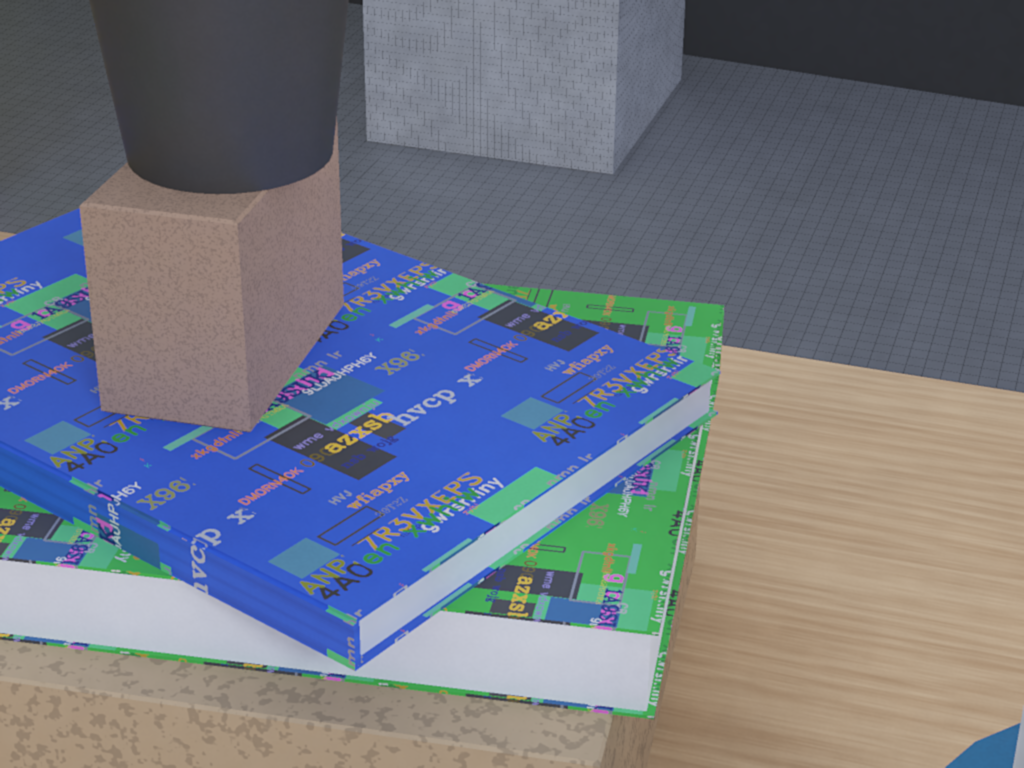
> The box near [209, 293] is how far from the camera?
0.49m
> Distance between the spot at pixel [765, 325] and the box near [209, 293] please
2.32m
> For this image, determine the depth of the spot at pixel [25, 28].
3.82m
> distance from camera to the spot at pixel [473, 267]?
2.93m
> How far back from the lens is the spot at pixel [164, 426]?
0.51m
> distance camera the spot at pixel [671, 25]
3.46m
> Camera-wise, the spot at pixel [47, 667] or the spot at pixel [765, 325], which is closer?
the spot at pixel [47, 667]
